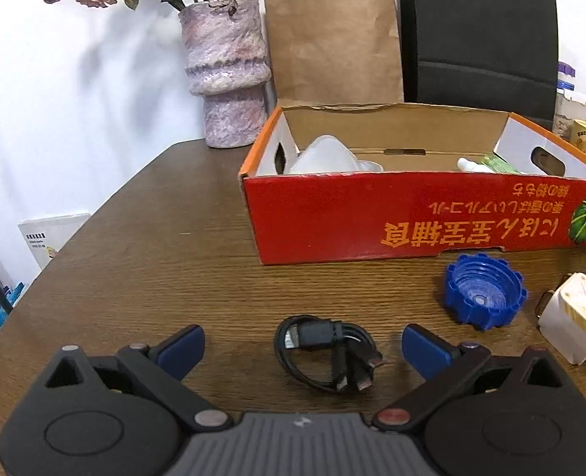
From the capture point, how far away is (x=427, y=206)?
18.8 centimetres

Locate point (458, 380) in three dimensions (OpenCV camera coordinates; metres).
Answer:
(0.044, 0.038, 0.069)

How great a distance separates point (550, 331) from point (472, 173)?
0.368 ft

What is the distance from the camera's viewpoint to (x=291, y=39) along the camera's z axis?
16.74 inches

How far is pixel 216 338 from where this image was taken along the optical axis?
0.585 feet

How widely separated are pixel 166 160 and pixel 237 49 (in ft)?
0.706

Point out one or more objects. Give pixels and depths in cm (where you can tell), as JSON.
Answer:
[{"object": "small black cable", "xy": [327, 354]}, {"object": "red box", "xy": [423, 218], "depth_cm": 19.4}, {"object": "table", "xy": [137, 263], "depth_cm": 25.1}]

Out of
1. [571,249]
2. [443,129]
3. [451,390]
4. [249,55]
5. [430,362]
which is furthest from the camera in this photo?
[249,55]

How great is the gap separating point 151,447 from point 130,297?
19.7cm

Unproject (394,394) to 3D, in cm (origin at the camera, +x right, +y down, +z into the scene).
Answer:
(5.0, 7.8, 13.5)

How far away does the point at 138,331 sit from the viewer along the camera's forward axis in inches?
7.37

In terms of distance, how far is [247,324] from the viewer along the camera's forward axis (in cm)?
18.5

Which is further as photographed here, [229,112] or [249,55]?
[229,112]

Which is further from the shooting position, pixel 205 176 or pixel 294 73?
pixel 294 73

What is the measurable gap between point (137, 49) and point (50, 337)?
564 mm

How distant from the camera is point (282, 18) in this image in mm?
411

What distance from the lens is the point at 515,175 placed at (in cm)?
16.7

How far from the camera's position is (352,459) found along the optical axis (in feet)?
0.148
